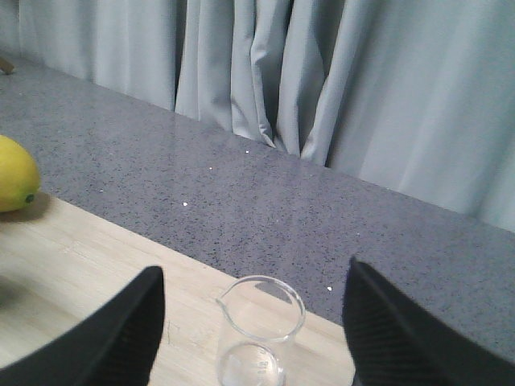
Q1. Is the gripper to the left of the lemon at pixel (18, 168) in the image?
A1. no

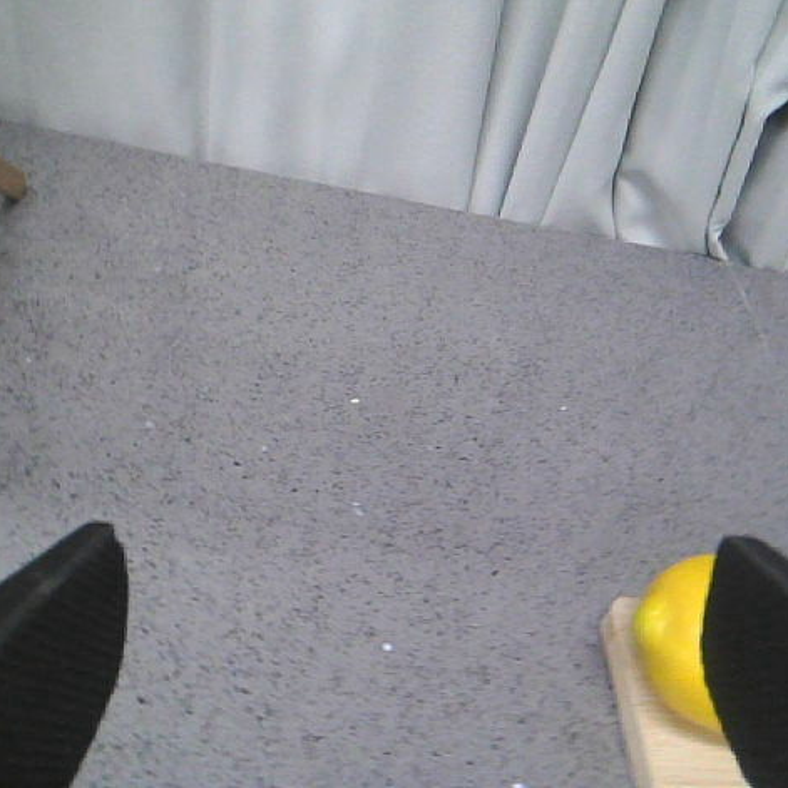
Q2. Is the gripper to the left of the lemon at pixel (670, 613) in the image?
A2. yes

